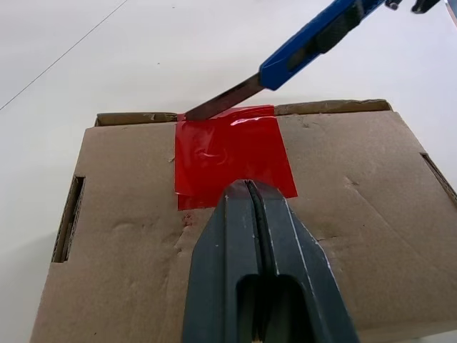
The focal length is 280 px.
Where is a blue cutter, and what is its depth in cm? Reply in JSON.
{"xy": [343, 14], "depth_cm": 11.0}
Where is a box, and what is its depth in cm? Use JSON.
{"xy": [375, 200], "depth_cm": 10.7}
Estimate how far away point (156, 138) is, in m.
0.123
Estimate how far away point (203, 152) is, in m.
0.116
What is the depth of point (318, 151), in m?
0.120
